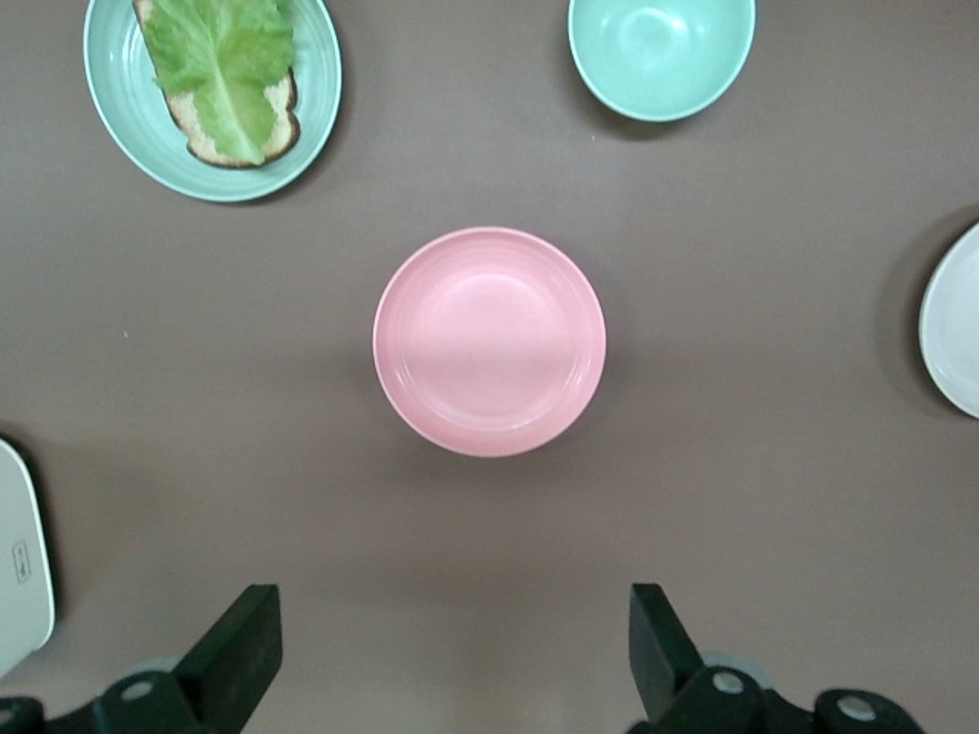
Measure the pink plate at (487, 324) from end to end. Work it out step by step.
Actual size ~ 19.7 cm
Edge pixels: (374, 342), (604, 342)
Apparent size = 604 - 374 = 230 px
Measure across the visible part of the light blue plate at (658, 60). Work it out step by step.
Actual size ~ 12.2 cm
Edge pixels: (575, 61), (744, 61)
Apparent size = 744 - 575 = 169 px
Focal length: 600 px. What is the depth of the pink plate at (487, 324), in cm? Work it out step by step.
Depth = focal length * actual size / apparent size = 600 * 19.7 / 230 = 51.4 cm
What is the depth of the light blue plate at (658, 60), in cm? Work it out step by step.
Depth = focal length * actual size / apparent size = 600 * 12.2 / 169 = 43.3 cm
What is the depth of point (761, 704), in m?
0.10
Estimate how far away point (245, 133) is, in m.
0.45
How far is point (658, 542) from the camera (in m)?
0.57
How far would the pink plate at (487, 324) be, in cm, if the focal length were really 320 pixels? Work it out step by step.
Depth = focal length * actual size / apparent size = 320 * 19.7 / 230 = 27.4 cm
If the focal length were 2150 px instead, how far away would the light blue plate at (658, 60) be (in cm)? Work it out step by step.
Depth = focal length * actual size / apparent size = 2150 * 12.2 / 169 = 155.2 cm
